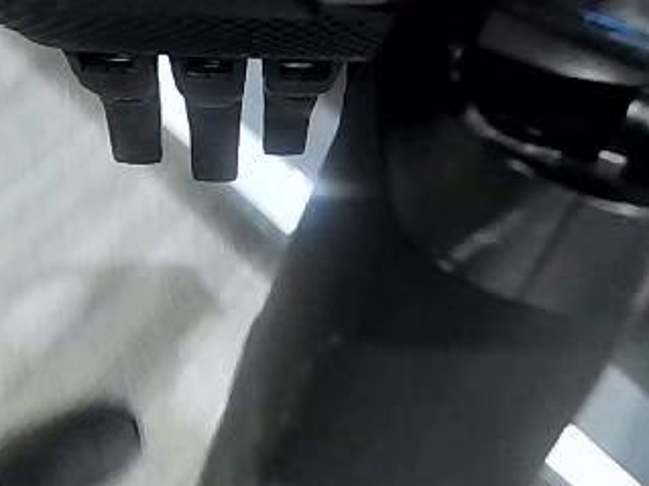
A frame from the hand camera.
The estimated depth of the point at (x=94, y=371) from the camera is 54.5 cm.
Looking through the camera, the point at (x=13, y=9) is about 6.4 cm away.
Looking at the point at (x=234, y=120) and the point at (x=601, y=165), what sits nearer the lens is the point at (x=601, y=165).
The depth of the point at (x=200, y=238) is 59.6 cm.
